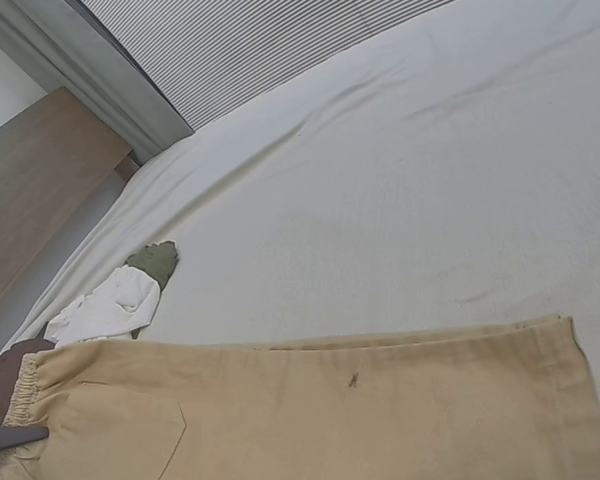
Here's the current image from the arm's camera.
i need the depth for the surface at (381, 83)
About 63.1 cm

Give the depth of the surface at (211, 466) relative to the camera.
About 20.8 cm

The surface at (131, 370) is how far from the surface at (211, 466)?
About 13.1 cm

